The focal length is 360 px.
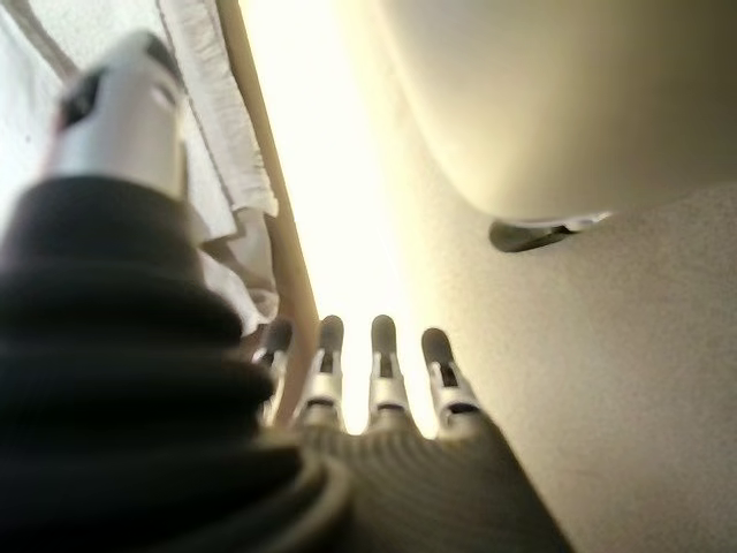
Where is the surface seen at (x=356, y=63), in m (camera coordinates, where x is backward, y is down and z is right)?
(-0.715, -0.372, 0.030)

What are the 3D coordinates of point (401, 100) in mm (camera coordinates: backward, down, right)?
(-687, -289, 114)

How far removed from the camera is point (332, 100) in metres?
0.737

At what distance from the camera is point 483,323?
63.1 centimetres

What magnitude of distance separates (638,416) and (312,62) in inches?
32.60

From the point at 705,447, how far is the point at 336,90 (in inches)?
32.30

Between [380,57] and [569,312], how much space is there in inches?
22.27

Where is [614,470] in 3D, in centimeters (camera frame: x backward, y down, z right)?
(-55.3, 32.6, 41.2)

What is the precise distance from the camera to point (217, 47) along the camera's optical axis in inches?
21.65

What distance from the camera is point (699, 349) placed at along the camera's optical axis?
512 millimetres

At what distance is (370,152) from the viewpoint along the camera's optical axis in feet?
2.321

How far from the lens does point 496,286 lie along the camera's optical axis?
2.043 ft

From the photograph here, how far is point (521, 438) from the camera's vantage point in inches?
23.80

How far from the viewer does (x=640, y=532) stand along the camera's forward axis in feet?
1.769

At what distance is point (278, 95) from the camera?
2.197 ft

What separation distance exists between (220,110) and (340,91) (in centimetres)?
28.6

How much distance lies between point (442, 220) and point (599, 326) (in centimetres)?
28.8

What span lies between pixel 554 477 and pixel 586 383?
161 millimetres
